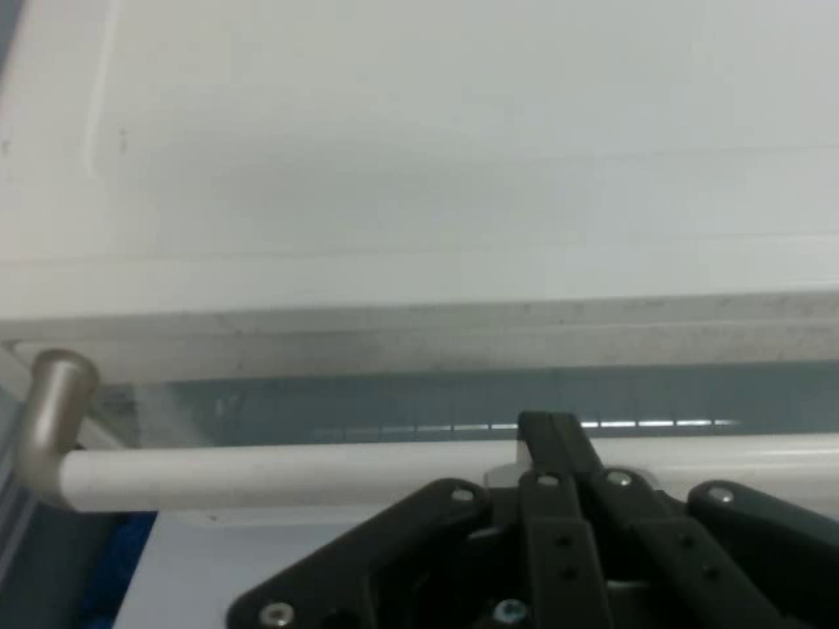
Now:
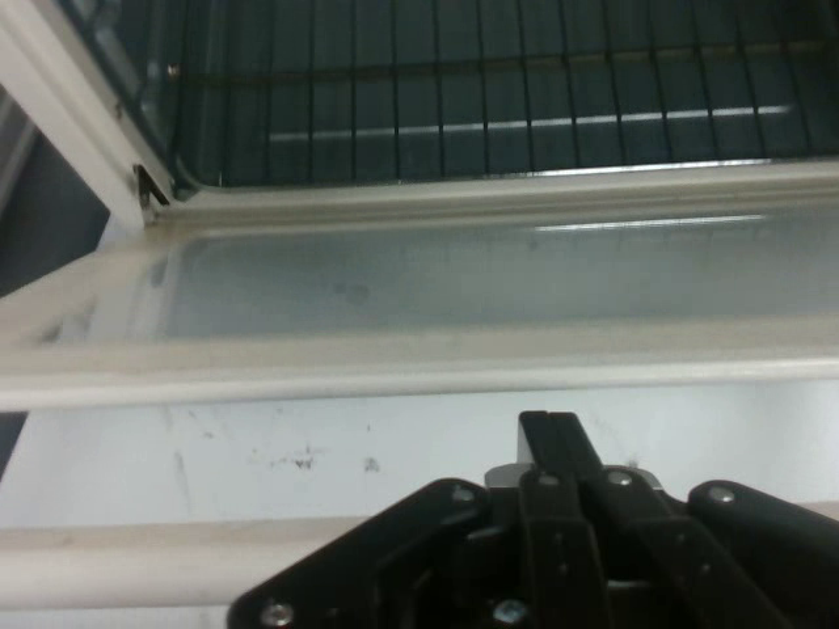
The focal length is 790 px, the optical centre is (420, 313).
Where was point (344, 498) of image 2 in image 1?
out of view
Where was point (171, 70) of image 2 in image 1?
[234, 400]
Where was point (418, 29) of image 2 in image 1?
hidden
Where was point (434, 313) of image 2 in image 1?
hidden
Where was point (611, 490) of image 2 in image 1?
on the gripper
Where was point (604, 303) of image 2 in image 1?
hidden
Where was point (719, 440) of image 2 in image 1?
out of view
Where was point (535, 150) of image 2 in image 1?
hidden
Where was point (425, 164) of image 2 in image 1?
hidden
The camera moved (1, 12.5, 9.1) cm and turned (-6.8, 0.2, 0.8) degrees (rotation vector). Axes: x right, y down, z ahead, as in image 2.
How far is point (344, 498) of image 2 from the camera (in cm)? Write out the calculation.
In image 1: out of view, so can't triangulate
Depth ≈ 39.3 cm
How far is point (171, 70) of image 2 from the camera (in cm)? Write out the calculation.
In image 1: (234, 400)
Lens distortion: small
With the camera's turn undone = (234, 400) rotated by (6.8, -0.2, -0.8) degrees = (233, 309)
Disparity in y = 309 − 70 = 239 px
Pixels from centre = 309 − 313 = -4 px
Depth = (focal length × move down − pixels from centre × move ahead) ÷ disparity = (790 × 12.5 − (-4) × 9.1) ÷ 239 = (9875 − (-36.4)) ÷ 239 = 9911.4 ÷ 239 = 41.5 cm
